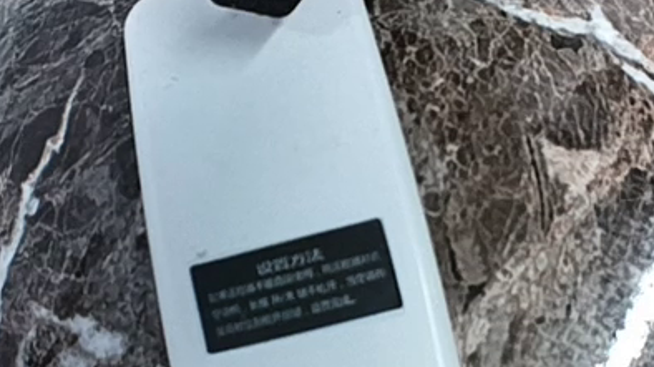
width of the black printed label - 1.7 cm
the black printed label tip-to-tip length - 3.7 cm
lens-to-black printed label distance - 10.3 cm
